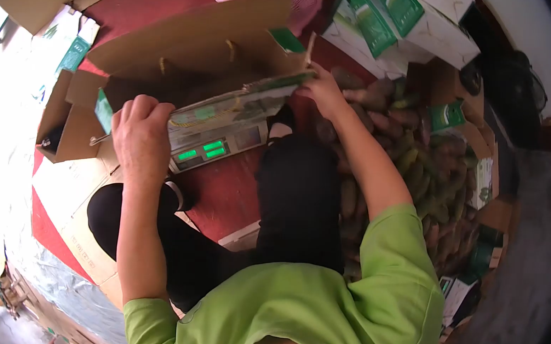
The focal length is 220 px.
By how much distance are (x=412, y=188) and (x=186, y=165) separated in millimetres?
782

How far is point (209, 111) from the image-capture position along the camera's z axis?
0.391 metres

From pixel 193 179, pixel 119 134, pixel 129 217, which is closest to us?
pixel 119 134

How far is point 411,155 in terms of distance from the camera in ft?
2.351

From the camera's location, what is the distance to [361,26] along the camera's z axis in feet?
1.858

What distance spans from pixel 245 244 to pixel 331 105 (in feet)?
1.331

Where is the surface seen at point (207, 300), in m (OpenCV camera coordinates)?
(-0.096, 0.190, 0.266)

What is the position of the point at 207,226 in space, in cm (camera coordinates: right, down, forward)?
(-23.3, 19.0, 70.8)

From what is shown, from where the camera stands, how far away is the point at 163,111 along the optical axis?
0.223 metres

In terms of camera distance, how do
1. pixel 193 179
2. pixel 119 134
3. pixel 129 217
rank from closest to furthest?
pixel 119 134, pixel 129 217, pixel 193 179

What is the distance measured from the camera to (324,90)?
36.6 centimetres

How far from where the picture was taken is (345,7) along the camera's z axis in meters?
0.584

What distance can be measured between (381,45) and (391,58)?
95 mm

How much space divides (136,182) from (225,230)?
0.543 metres

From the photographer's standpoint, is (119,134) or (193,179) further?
(193,179)

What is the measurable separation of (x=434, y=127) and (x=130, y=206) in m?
1.050

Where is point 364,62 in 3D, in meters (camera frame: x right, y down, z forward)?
(0.358, -0.424, 0.726)

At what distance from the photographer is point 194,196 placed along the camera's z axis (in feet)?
2.268

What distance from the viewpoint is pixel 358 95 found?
70.5cm

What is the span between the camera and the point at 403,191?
30.3 centimetres

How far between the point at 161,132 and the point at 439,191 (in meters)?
0.877

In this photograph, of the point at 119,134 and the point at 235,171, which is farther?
the point at 235,171
